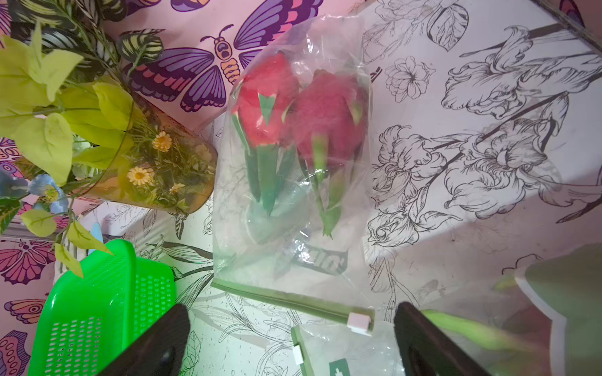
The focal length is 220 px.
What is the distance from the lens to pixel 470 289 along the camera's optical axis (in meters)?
0.220

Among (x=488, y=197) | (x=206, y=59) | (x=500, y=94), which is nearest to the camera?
(x=488, y=197)

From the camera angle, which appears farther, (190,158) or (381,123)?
(190,158)

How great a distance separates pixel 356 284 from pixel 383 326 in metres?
0.045

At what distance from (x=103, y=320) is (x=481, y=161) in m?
0.684

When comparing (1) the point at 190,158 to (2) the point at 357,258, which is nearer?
(2) the point at 357,258

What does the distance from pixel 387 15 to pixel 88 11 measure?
39.1cm

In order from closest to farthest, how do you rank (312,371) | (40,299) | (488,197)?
(312,371), (488,197), (40,299)

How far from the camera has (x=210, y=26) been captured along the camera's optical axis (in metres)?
0.365

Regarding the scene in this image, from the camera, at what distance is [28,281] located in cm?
62.1

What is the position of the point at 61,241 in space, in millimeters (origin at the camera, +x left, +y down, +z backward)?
(277, 57, -246)

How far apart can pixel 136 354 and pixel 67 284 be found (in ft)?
1.717

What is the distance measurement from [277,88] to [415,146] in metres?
0.178

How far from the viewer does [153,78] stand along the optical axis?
15.99 inches

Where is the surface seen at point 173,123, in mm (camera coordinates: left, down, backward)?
(207, -97, -356)

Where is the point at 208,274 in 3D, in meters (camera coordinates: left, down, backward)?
(0.153, 0.132, -0.363)

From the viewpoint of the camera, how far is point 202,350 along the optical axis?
0.328 meters

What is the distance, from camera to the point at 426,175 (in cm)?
26.4

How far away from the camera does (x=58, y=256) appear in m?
0.231

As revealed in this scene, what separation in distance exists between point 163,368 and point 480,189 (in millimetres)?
288

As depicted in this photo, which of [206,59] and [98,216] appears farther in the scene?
[98,216]

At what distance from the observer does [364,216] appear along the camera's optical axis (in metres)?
0.281

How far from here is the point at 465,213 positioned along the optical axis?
0.783ft
